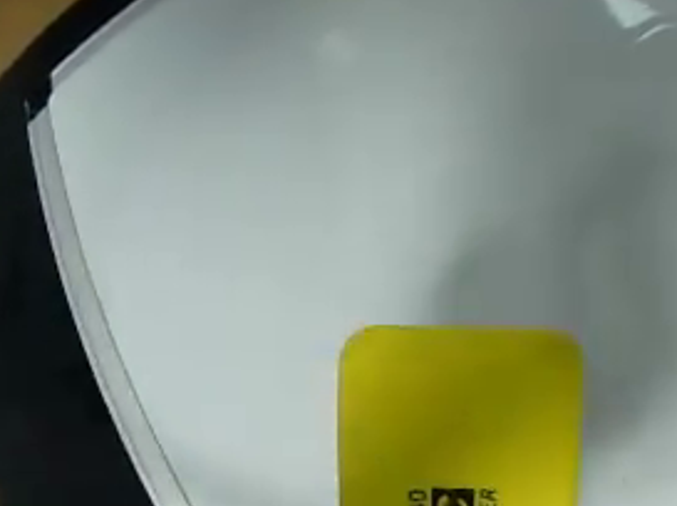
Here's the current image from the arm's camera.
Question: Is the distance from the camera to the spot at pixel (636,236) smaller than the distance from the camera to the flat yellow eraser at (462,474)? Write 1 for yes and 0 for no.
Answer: 0

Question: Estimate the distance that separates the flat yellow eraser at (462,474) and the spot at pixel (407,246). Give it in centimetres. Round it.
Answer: about 11 cm

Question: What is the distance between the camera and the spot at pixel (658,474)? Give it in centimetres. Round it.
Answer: about 14 cm

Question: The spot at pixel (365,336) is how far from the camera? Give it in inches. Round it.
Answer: about 4 in

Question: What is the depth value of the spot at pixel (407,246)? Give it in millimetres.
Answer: about 183 mm

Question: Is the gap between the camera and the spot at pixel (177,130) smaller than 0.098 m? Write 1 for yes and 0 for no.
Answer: 0

